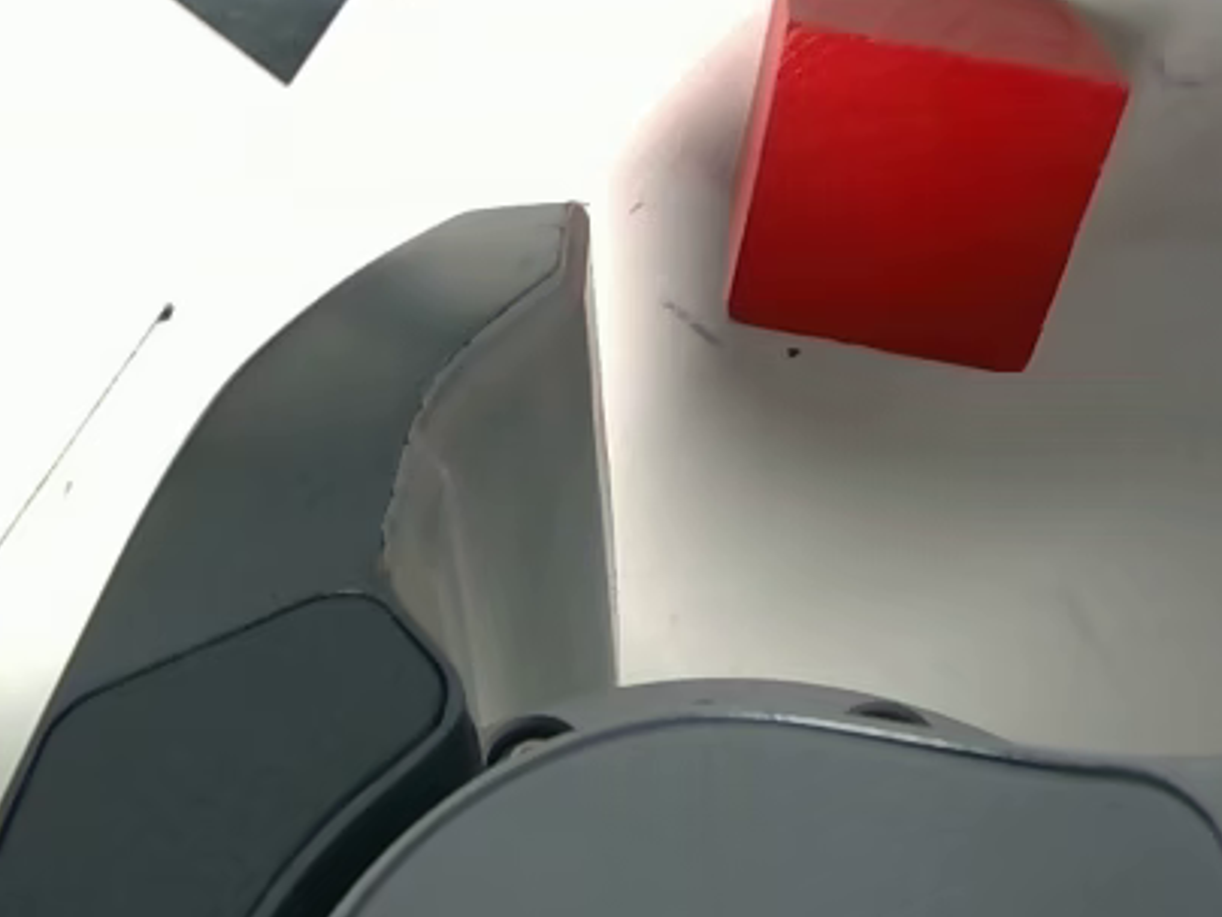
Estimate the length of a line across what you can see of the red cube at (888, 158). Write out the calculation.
Real span ≈ 4.1 cm
Endpoints: (749, 132), (1091, 197)
Apparent span = √((1091 - 749)² + (197 - 132)²) = 348 px
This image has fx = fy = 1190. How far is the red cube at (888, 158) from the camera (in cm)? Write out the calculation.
Depth = focal length · real span / apparent span = 1190 · 4.1 / 348 = 14.0 cm
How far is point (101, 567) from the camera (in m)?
0.25
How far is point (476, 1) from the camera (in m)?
0.18
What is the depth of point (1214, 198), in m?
0.18
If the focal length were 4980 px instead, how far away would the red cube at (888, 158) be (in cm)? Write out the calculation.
Depth = focal length · real span / apparent span = 4980 · 4.1 / 348 = 58.7 cm
